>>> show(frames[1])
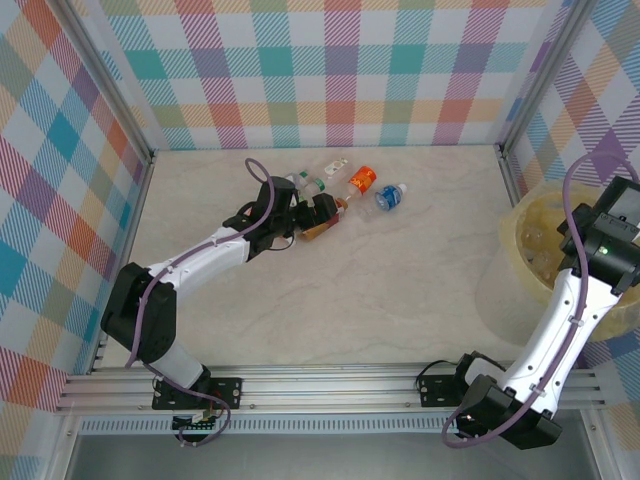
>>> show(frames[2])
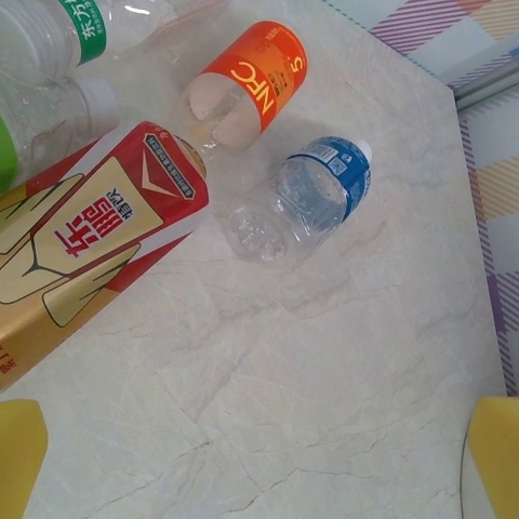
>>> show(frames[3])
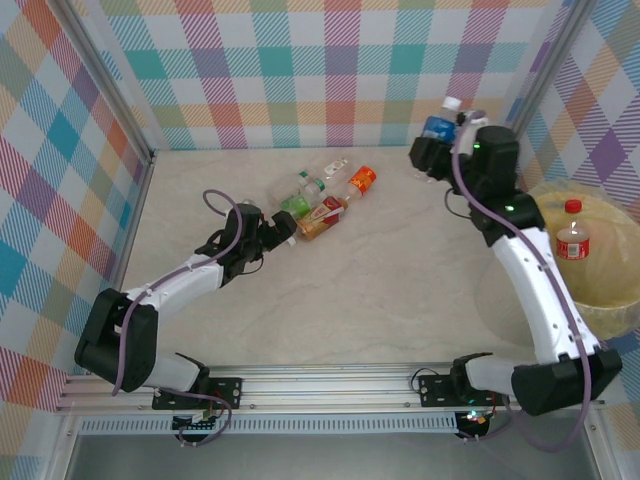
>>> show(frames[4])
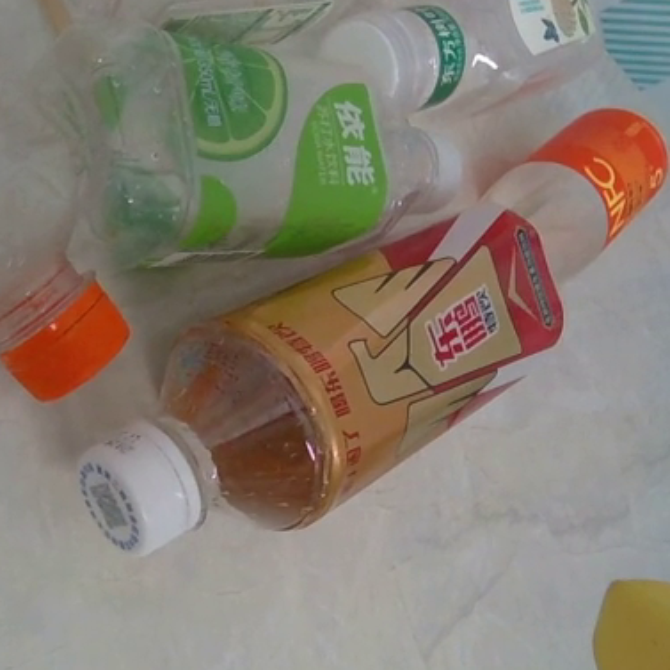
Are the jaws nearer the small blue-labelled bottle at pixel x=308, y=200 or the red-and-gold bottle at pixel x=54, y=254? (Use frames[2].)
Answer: red-and-gold bottle
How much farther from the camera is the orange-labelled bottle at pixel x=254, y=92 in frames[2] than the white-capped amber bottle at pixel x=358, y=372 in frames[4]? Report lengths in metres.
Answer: 0.089
